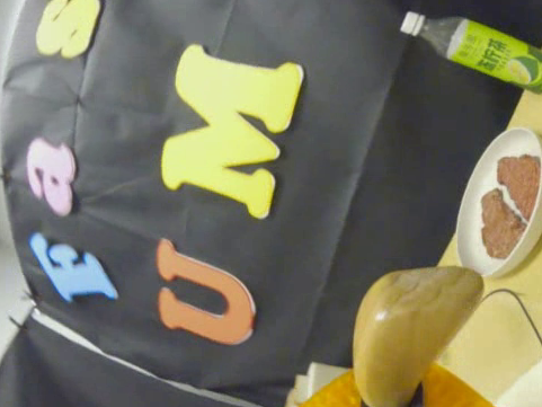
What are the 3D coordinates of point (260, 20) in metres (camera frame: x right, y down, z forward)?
(-0.046, -0.393, 0.623)

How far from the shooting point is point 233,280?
888 millimetres

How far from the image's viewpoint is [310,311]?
84.1cm

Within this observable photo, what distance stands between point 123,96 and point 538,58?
842mm

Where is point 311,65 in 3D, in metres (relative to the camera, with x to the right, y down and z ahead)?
(0.060, -0.288, 0.631)

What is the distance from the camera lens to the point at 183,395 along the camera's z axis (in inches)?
40.64

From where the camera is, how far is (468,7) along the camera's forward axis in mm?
485

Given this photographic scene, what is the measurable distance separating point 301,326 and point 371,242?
1.049 ft

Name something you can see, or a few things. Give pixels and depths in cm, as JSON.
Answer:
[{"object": "wooden spoon", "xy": [412, 330], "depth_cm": 7.9}, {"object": "green bottle", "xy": [486, 50], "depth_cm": 32.4}, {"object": "plate", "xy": [477, 240], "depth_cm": 42.5}]

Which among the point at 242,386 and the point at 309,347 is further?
the point at 242,386

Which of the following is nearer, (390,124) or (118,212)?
(390,124)

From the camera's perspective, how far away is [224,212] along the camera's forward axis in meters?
0.830

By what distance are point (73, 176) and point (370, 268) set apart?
0.849 meters

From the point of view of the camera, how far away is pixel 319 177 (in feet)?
2.362

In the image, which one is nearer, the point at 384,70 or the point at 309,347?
the point at 384,70

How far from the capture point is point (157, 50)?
736mm

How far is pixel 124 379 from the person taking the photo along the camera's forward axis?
105.5 centimetres

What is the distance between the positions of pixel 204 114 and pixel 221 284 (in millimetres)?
465
